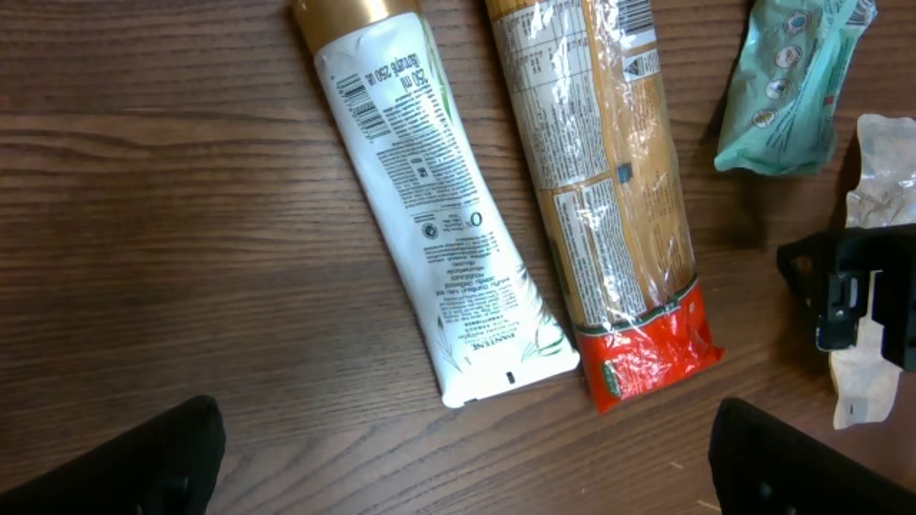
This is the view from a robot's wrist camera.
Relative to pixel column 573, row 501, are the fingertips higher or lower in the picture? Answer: In the picture, the fingertips appear higher than pixel column 573, row 501.
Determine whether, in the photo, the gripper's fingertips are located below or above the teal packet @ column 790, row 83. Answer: The gripper's fingertips appear below the teal packet @ column 790, row 83 in the photo.
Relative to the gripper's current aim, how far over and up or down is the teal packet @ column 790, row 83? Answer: Go 7.5 in to the right and 1.8 in up.
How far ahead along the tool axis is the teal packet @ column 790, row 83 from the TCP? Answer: The teal packet @ column 790, row 83 is 8.3 in ahead.
